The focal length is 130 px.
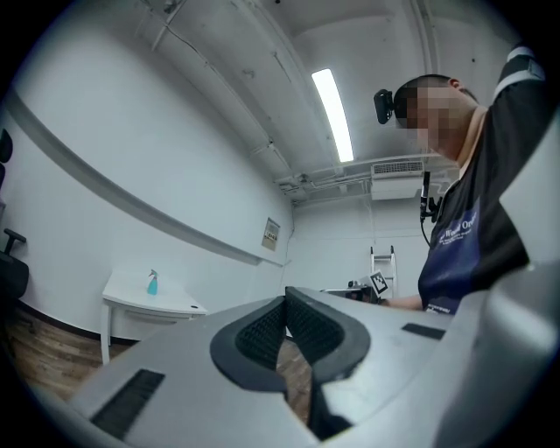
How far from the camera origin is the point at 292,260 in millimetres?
2682

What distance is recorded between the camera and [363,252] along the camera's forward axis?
2.103 metres

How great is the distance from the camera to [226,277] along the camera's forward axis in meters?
1.672

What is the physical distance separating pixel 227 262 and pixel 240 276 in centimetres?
35.2

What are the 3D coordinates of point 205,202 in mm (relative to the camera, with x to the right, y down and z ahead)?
(-875, -227, 1352)

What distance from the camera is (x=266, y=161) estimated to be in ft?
7.438

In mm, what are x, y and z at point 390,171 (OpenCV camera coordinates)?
(1661, -800, 1635)

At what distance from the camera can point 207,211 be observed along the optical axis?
137.8cm

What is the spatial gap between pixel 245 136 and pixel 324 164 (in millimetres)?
1479

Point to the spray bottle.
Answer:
(151, 283)

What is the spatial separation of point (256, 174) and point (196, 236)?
4.518 feet

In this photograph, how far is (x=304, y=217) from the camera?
120.78 inches

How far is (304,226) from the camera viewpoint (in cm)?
296.6

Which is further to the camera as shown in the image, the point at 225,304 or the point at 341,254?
the point at 341,254

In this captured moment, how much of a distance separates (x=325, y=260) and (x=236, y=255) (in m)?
1.573

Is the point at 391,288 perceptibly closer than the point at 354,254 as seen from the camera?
Yes

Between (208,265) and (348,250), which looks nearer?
(208,265)

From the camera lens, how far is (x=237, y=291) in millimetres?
1804
